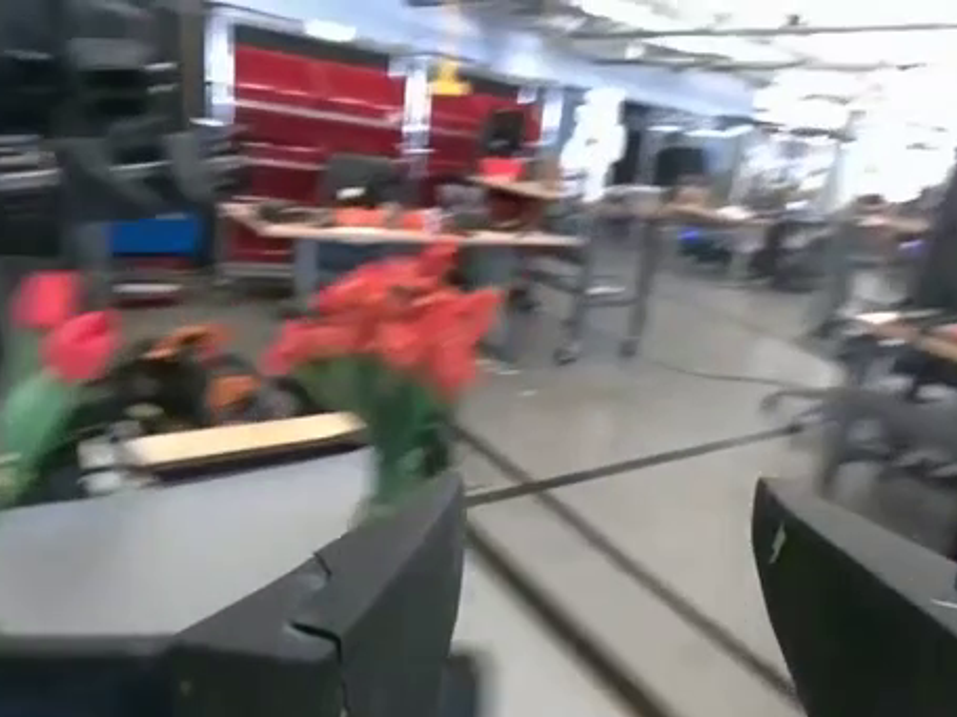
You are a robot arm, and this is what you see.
the tulip bud width (real) ... 4.3 centimeters
the red spray depth estimate ... 55.1 centimeters
